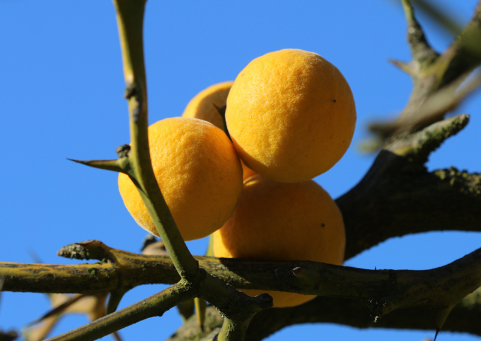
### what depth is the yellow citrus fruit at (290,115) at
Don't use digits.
Nineteen centimetres.

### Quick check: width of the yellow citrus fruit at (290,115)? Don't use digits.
Four centimetres.

